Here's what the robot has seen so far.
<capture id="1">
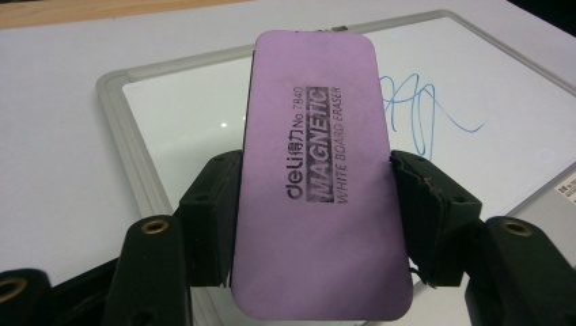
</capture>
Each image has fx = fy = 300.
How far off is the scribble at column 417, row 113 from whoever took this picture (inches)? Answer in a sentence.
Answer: The distance between the lens and the scribble at column 417, row 113 is 10.5 inches.
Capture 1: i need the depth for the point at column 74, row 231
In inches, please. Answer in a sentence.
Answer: Relative to the camera, the point at column 74, row 231 sits at a depth of 6.5 inches.
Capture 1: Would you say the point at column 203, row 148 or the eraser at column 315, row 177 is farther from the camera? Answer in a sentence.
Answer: Of the point at column 203, row 148 and the eraser at column 315, row 177, the more remote from the camera is the point at column 203, row 148.
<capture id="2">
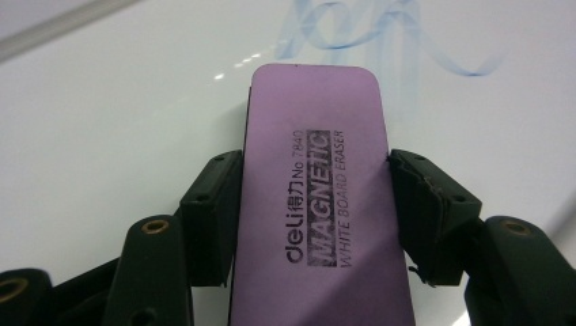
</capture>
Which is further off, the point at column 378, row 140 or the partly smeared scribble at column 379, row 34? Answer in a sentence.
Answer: Out of the point at column 378, row 140 and the partly smeared scribble at column 379, row 34, the one further from the camera is the partly smeared scribble at column 379, row 34.
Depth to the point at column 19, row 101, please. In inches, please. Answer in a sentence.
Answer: Looking through the camera, the point at column 19, row 101 is about 5.9 inches away.
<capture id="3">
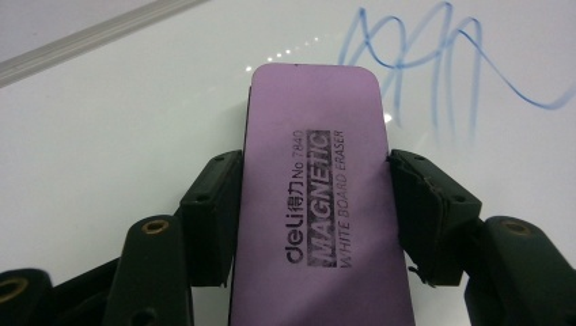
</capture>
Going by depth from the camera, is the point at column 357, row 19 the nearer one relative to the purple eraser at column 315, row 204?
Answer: No.
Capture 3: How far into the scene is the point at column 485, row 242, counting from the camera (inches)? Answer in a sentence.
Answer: The point at column 485, row 242 lies at roughly 2.4 inches from the camera.
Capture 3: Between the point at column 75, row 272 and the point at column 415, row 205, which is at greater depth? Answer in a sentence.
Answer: Of the point at column 75, row 272 and the point at column 415, row 205, the more remote from the camera is the point at column 75, row 272.
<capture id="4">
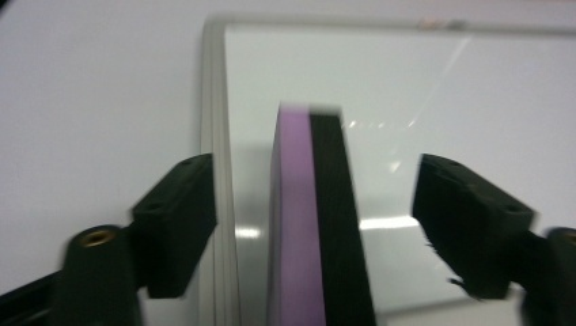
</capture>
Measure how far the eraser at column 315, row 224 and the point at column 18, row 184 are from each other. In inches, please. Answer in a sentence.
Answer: The estimated distance from the point at column 18, row 184 to the eraser at column 315, row 224 is 6.5 inches.
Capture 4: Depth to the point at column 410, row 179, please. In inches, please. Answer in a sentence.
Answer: The estimated depth of the point at column 410, row 179 from the camera is 7.1 inches.
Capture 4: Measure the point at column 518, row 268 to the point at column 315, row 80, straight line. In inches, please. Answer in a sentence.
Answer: The distance from the point at column 518, row 268 to the point at column 315, row 80 is 7.3 inches.
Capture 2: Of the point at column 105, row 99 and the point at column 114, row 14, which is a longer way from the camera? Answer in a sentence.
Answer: Seen from the camera, of the point at column 105, row 99 and the point at column 114, row 14 the further one is the point at column 114, row 14.
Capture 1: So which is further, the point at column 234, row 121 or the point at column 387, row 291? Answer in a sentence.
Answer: Seen from the camera, of the point at column 234, row 121 and the point at column 387, row 291 the further one is the point at column 234, row 121.
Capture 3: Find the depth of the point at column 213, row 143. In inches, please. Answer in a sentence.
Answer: From the lens, the point at column 213, row 143 is about 5.5 inches away.
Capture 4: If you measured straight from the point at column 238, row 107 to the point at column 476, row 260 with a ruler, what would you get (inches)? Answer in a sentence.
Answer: Measured in 3D, the distance from the point at column 238, row 107 to the point at column 476, row 260 is 6.5 inches.
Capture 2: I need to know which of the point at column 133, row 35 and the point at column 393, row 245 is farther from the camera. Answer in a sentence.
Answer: Measured from the camera, the farther of the point at column 133, row 35 and the point at column 393, row 245 is the point at column 133, row 35.
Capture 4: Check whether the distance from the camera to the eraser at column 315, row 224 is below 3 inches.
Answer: No.
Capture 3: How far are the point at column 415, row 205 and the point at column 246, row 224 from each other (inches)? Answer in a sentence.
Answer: Taking depth into account, the point at column 415, row 205 and the point at column 246, row 224 are 1.8 inches apart.
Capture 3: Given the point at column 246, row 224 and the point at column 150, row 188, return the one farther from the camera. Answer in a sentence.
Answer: Of the pair the point at column 246, row 224 and the point at column 150, row 188, the one farther out is the point at column 150, row 188.
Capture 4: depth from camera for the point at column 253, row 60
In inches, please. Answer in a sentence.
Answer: The point at column 253, row 60 lies at roughly 9.2 inches from the camera.
